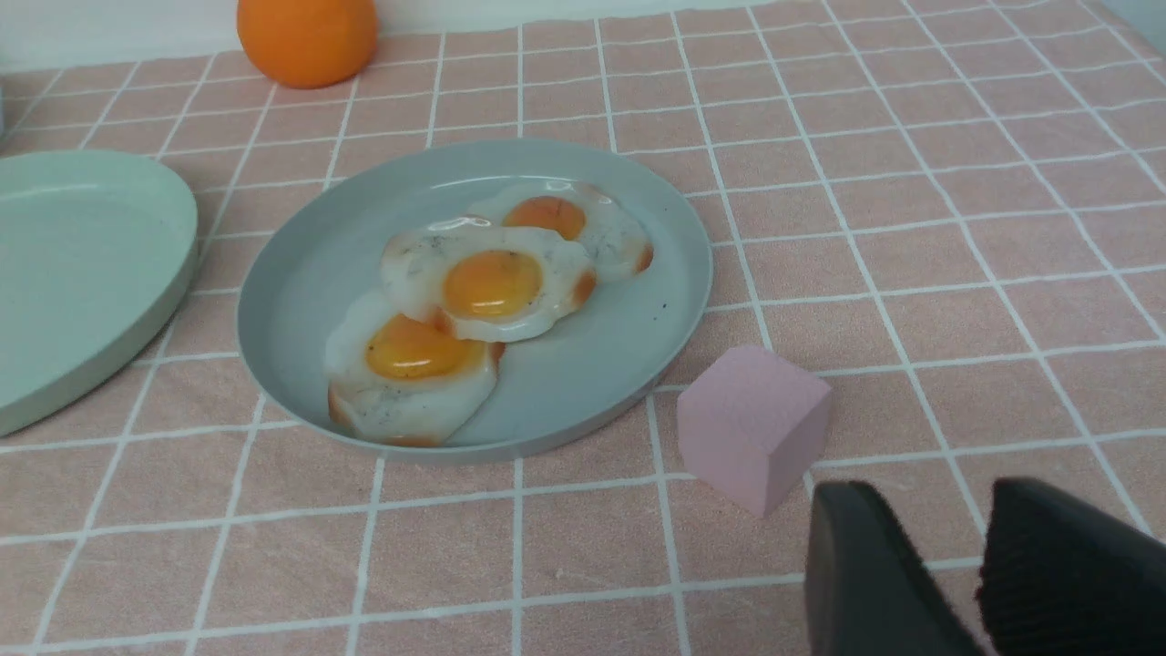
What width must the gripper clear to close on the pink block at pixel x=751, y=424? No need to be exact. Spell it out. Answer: five centimetres
